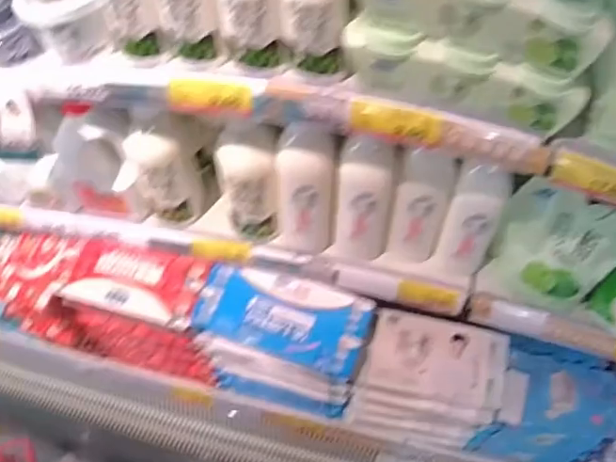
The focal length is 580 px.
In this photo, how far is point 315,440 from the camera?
1.078 m

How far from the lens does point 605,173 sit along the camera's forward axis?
1.808ft

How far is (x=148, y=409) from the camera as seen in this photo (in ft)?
3.730

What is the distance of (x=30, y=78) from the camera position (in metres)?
0.604

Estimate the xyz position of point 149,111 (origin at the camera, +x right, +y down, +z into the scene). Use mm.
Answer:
(-193, -155, 705)

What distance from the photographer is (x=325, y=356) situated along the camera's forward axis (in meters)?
0.829

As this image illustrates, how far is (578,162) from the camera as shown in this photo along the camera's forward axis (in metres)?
0.553

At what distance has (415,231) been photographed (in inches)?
30.51

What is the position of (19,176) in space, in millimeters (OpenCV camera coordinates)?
(-437, -97, 813)

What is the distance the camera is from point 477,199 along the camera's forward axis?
2.289 ft

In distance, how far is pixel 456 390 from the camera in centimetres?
85.4
